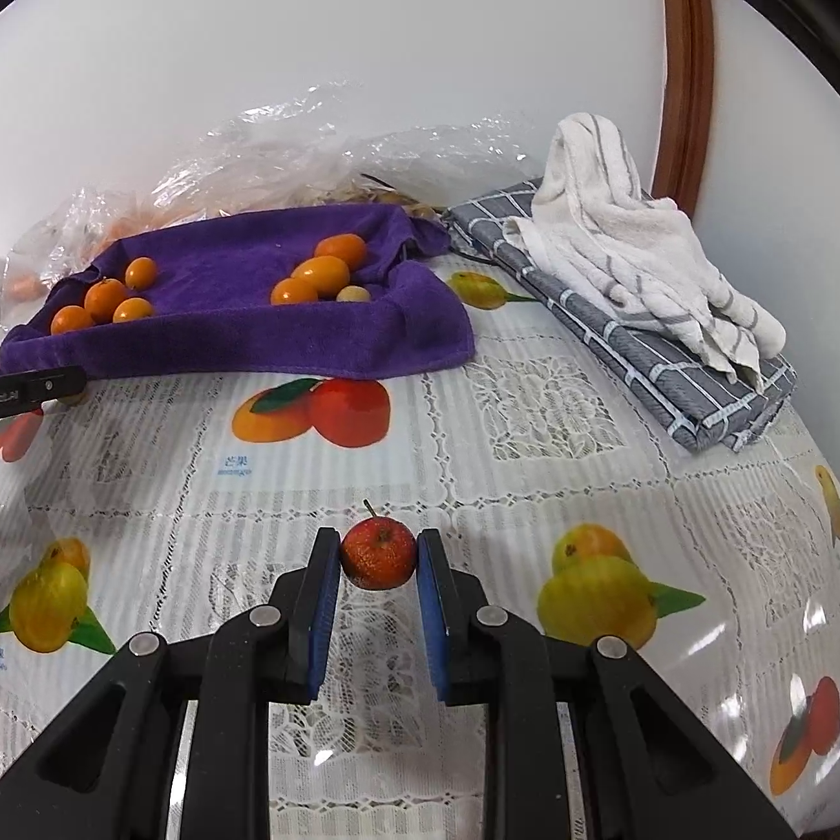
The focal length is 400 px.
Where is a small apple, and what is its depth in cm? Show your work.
Position in the image: (378, 549)
Opposite edges: (361, 587), (396, 520)
Apparent size = √((396 − 361)² + (587 − 520)²) = 76 px
Physical size ≈ 2.2 cm
Distance = focal length × physical size ÷ apparent size = 400 × 2.2 ÷ 76 = 11.6 cm
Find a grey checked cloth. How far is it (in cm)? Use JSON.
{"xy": [701, 409], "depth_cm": 16.3}
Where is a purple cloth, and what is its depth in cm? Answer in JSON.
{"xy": [220, 269], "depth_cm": 32.4}
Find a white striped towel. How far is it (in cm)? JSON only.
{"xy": [629, 252], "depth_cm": 21.2}
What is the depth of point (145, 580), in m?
0.143
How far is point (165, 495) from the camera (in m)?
0.172
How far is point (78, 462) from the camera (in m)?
0.186
